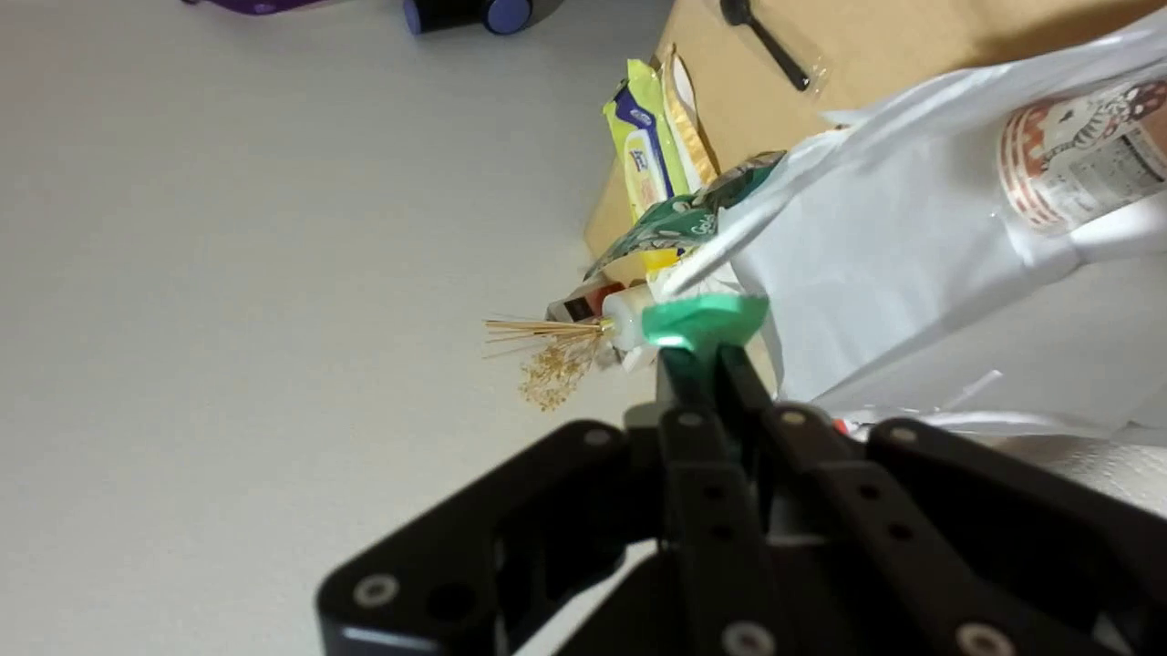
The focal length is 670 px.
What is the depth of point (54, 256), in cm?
85.6
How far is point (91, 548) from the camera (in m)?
0.737
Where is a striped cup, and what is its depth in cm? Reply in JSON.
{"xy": [1085, 155], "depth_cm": 34.1}
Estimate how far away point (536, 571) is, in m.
0.114
